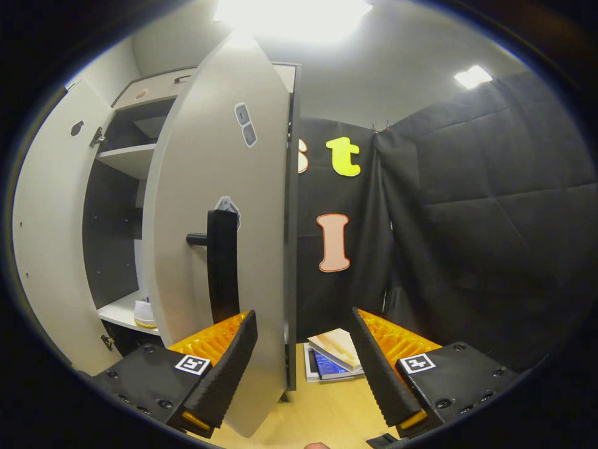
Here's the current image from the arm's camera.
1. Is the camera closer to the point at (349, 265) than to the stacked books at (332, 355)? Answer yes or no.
no
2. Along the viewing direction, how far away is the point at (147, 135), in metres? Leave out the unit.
0.469
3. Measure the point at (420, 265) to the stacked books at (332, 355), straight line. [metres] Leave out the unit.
0.558
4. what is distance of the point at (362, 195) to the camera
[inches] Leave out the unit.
40.2
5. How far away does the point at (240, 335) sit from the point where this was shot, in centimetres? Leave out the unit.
10.5
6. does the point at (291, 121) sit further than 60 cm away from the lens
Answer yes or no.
no
